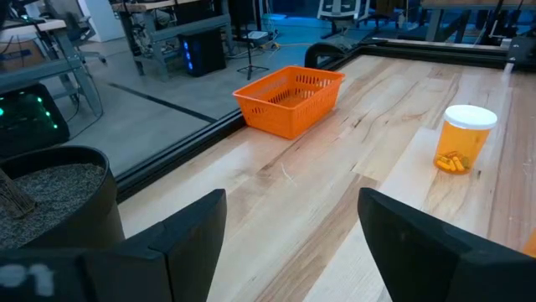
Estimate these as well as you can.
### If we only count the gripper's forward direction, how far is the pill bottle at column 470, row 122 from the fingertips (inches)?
6.5in

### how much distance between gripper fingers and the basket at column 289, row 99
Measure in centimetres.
40.3cm

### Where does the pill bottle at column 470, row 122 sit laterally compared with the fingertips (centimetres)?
18.8cm to the right

